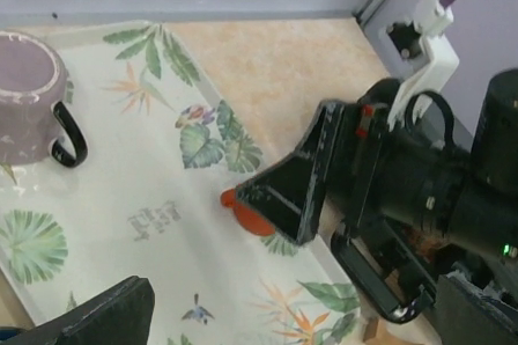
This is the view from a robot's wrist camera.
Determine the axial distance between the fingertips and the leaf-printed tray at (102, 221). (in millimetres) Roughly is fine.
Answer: 229
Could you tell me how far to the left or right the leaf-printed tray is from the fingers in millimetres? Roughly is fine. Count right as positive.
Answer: -183
